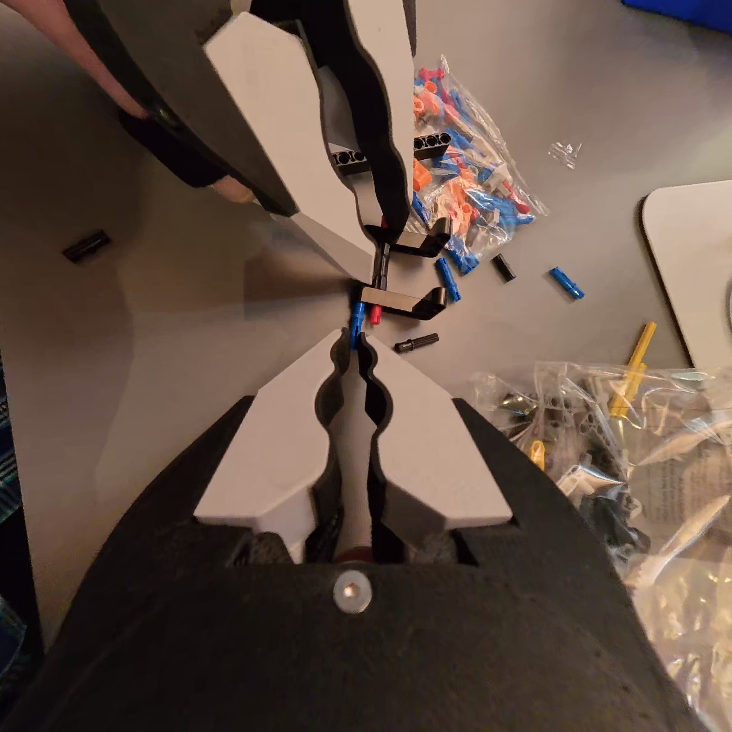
(1) Say the depth of the surface at (511, 509).
Solution: 6.6cm
(2) How far does the surface at (454, 108) lie from the point of view of this shot?
Solution: 19.2cm
(3) How distant is the surface at (16, 166) from the surface at (454, 108)?
Solution: 21.3cm
(4) Is the surface at (226, 213) farther from the camera than the surface at (492, 255)?
Solution: No
(5) What distance separates the surface at (634, 398) from the camera?
Solution: 20.0cm
(6) Camera distance of the surface at (16, 166)?
Solution: 12.5cm
(7) Estimate how far from the lens the surface at (72, 647) is.
Solution: 4.6cm
